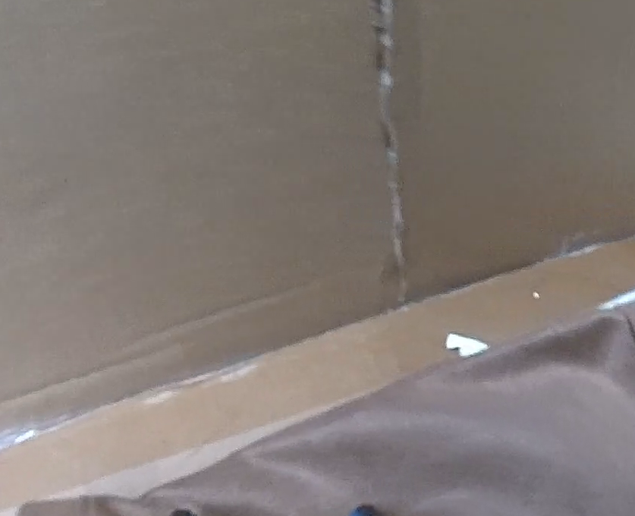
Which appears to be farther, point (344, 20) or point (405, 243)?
point (405, 243)

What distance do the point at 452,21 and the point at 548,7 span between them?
33mm

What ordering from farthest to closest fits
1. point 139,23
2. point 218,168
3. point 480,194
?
point 480,194
point 218,168
point 139,23

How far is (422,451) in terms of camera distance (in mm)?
150

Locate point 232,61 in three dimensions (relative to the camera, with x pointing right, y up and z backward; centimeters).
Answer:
(-2.1, 5.3, -14.2)

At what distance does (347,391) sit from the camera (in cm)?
18.7

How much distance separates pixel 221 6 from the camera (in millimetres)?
133

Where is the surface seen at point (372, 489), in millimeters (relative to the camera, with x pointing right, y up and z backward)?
(16, -63, -146)

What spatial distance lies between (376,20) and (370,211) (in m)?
0.064

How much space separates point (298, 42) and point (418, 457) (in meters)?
0.118

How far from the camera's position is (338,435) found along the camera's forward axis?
157mm

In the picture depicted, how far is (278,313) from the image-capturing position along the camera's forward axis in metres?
0.198

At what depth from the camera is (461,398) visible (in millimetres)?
162

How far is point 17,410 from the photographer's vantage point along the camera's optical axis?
191 millimetres

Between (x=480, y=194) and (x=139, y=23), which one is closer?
(x=139, y=23)

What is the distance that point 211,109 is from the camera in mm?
149

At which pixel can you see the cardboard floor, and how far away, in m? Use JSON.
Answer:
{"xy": [246, 403], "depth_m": 0.189}

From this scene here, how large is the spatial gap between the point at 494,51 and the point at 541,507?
0.130 m
